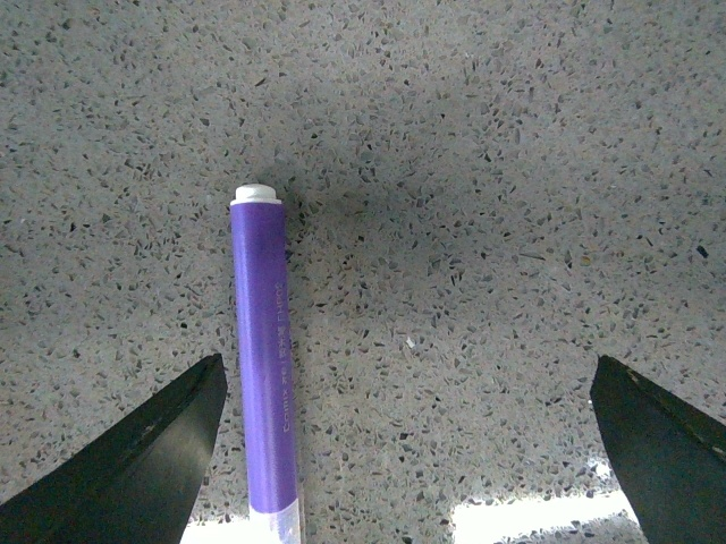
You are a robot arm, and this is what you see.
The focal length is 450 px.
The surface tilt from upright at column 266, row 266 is 60°.
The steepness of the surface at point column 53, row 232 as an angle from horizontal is 0°.
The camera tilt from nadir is 0°.
